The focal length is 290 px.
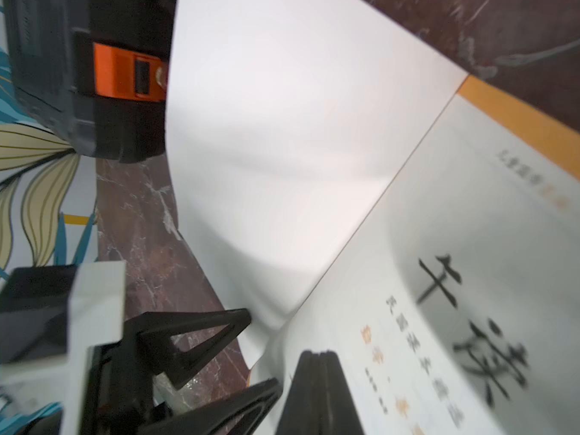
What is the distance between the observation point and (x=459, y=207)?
0.102 metres

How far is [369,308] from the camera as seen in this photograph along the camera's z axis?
135 millimetres

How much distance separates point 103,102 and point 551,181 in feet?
0.953

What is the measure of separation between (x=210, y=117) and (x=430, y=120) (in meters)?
0.119

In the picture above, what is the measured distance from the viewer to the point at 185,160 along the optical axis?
21.3 cm

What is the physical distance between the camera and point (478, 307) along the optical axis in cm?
8.9

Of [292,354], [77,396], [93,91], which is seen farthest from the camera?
[93,91]

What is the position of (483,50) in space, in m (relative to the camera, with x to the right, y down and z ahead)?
(0.085, -0.068, 0.115)

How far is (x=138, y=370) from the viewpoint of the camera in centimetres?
19.9

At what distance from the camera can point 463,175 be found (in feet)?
0.339

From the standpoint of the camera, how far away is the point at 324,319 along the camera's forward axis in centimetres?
16.7

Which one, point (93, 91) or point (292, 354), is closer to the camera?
point (292, 354)

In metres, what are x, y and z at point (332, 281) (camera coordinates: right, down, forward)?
(0.025, 0.034, 0.166)

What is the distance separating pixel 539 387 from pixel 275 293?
15.7 centimetres

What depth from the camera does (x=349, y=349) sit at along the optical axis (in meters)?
0.143

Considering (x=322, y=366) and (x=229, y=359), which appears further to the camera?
(x=229, y=359)

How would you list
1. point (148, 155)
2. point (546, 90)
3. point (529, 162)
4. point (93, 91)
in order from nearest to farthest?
1. point (529, 162)
2. point (546, 90)
3. point (93, 91)
4. point (148, 155)

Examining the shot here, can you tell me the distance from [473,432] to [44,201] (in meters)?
0.614

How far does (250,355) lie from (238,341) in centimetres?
1.8

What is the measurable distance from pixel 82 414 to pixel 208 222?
121 millimetres

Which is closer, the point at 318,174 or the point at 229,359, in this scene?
the point at 318,174

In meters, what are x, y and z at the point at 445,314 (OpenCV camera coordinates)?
(0.055, 0.032, 0.099)

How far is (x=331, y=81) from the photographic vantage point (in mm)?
130
